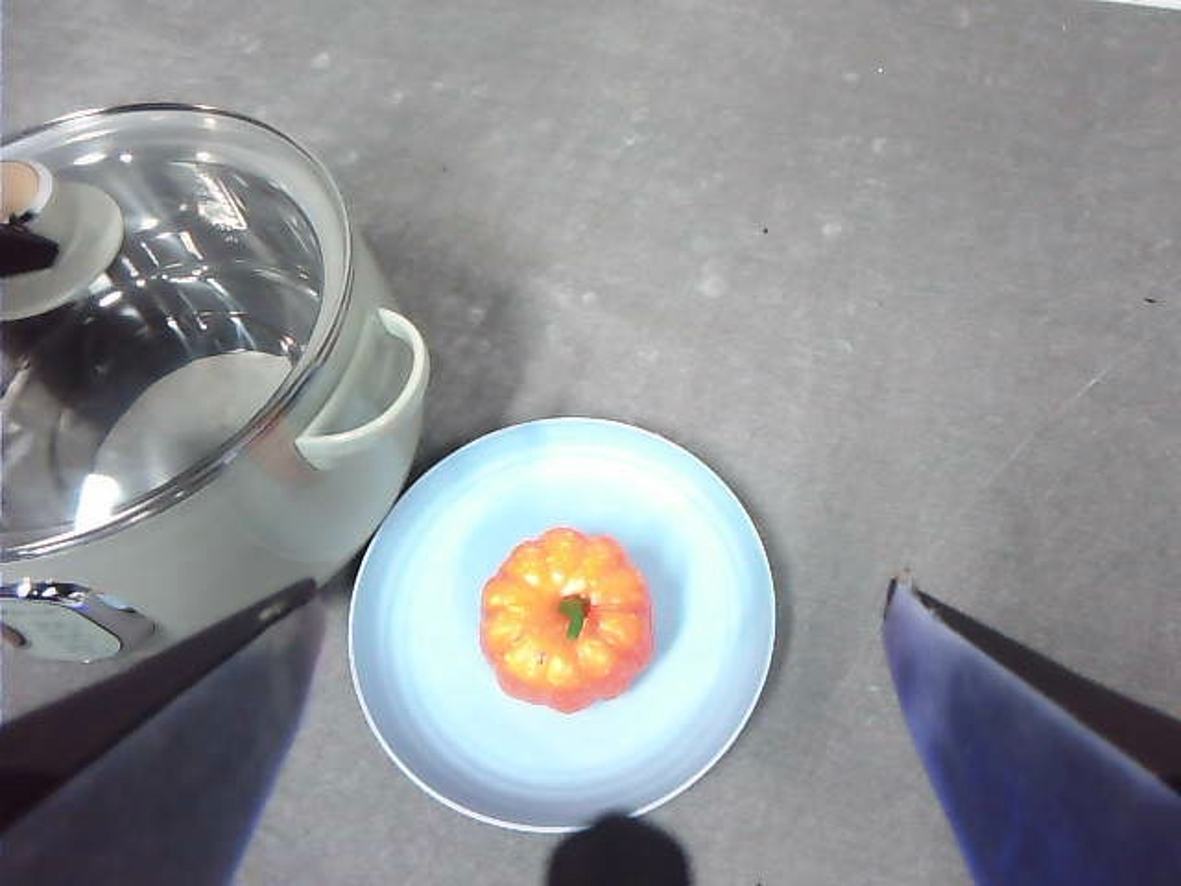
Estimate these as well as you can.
### In the real world, how wide is the blue plate?
About 19.9 cm

### Camera-to-blue plate range?
About 37.7 cm

